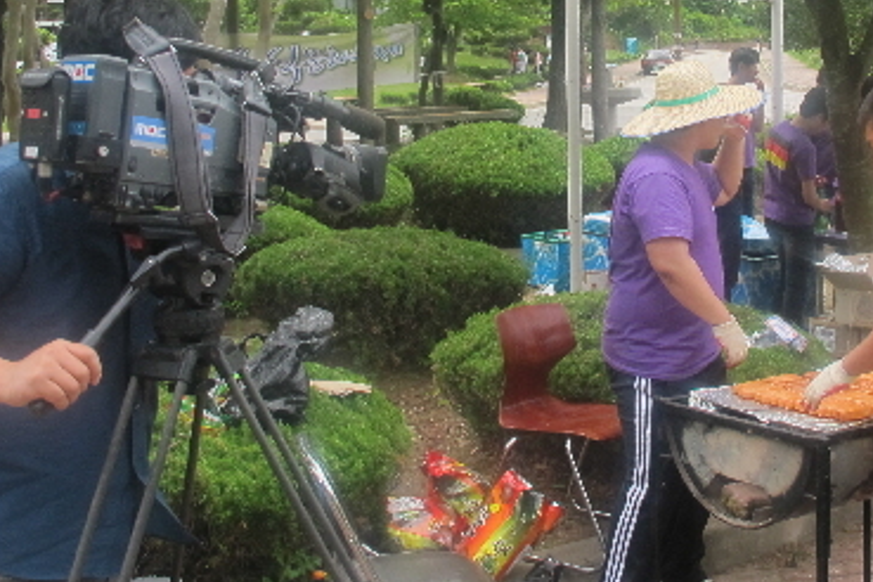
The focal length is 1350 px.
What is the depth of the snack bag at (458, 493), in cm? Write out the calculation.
Endpoints: (427, 452), (475, 525)
Real span ≈ 30.0 cm
Span in pixels = sqrt((475 - 427)^2 + (525 - 452)^2) = 87 px
Distance from the camera = focal length * real span / span in pixels = 1350 * 30.0 / 87 = 465.5 cm
